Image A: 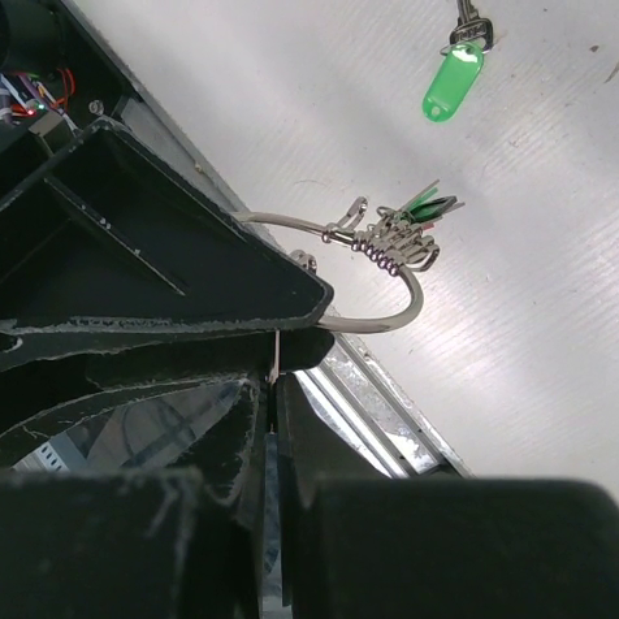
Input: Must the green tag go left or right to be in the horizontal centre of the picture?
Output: Left
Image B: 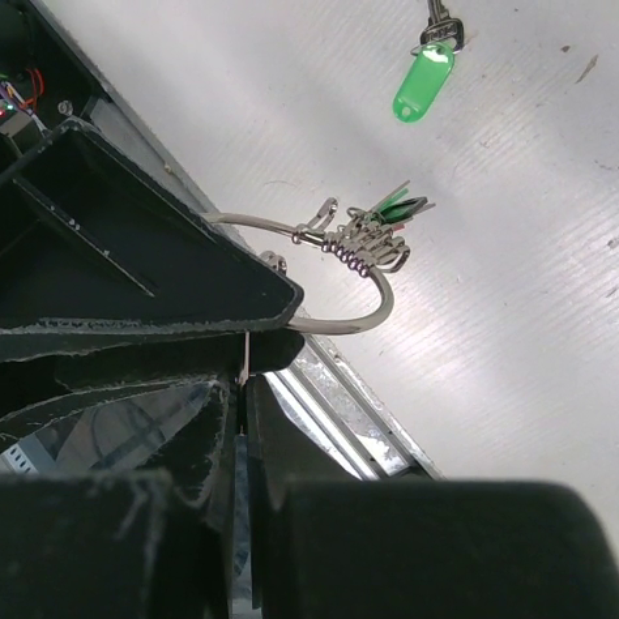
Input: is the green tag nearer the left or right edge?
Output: Right
